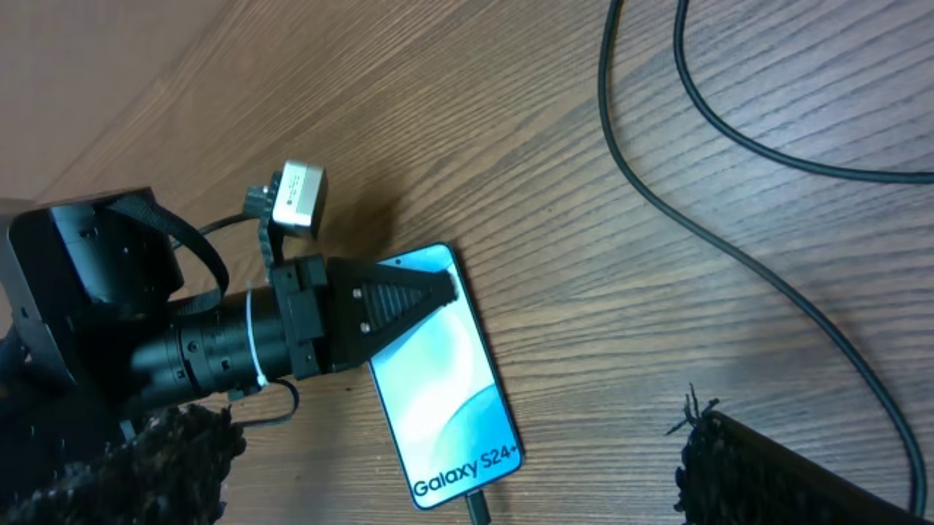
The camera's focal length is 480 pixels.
(1) Is the phone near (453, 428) within a radius of 13 inches around the gripper fingertips?
a: No
b: Yes
Solution: b
